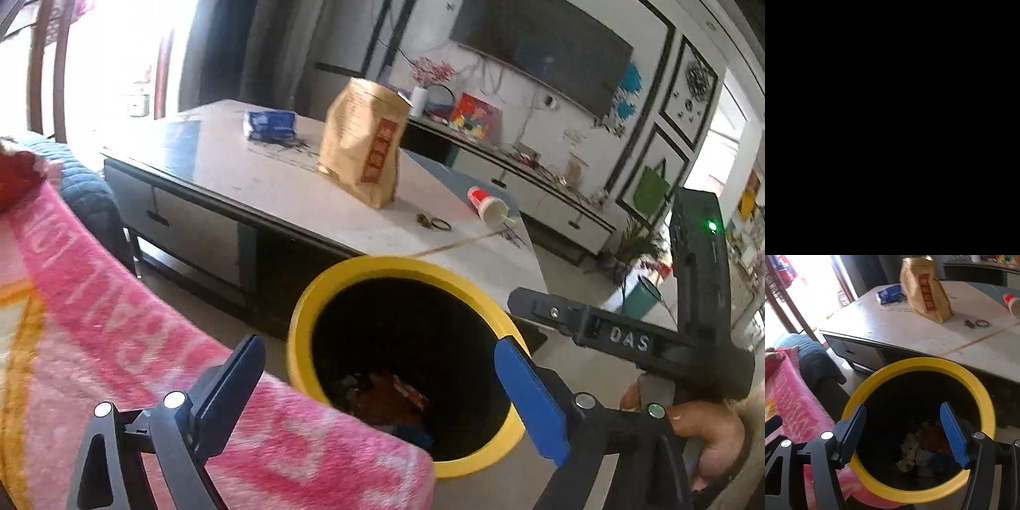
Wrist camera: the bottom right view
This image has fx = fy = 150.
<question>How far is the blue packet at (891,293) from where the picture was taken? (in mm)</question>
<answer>Looks like 766 millimeters.</answer>
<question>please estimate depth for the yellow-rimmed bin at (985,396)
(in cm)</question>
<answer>Somewhere near 20.5 centimeters.</answer>
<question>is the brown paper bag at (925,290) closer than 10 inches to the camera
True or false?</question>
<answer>False</answer>
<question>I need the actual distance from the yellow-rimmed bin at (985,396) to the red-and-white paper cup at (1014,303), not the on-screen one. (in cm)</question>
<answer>Somewhere around 45.8 centimeters.</answer>
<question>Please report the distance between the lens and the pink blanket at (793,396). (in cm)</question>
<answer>Its depth is about 30.5 centimeters.</answer>
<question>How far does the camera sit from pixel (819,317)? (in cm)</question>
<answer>The depth is 229.7 centimeters.</answer>
